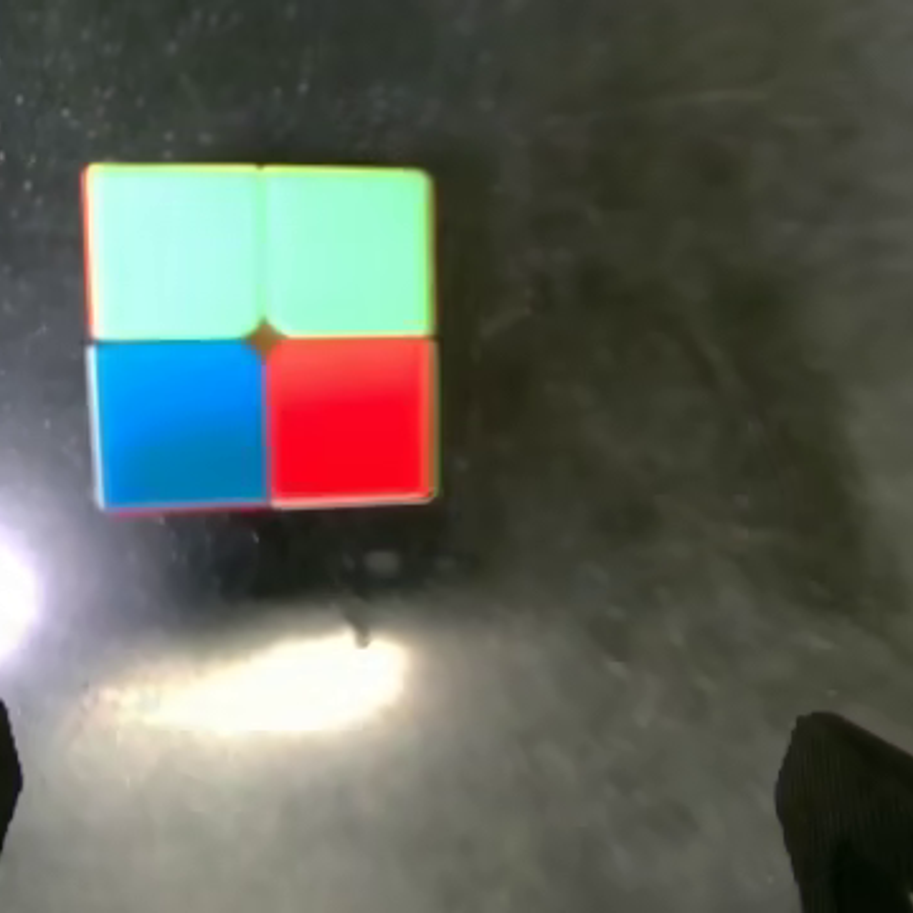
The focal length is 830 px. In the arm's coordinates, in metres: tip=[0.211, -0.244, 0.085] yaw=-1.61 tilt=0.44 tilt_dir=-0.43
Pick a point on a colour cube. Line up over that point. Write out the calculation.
Colour cube: pixel (259, 265)
Spot straight below the gripper: (338, 572)
Error right in the picture: about -0.017 m
Error up in the picture: about 0.056 m
Picture right, in the arm's axes = (cos(yaw), sin(yaw)) = (cos(-1.61), sin(-1.61)) = (-0.039, -0.999)
Picture up, in the arm's axes = (-sin(yaw), cos(yaw)) = (0.999, -0.039)
Move = error right * picture right + error up * picture up = -0.017 * (-0.039, -0.999) + 0.056 * (0.999, -0.039) = (0.057, 0.015) m
Goal = tip + move = (0.211, -0.244) + (0.057, 0.015) = (0.268, -0.229) m
Length of the move = sqrt(0.057^2 + 0.015^2) = 0.059 m
Lined up to begin with (within 0.02 m)? 0.059 >= 0.02, so no
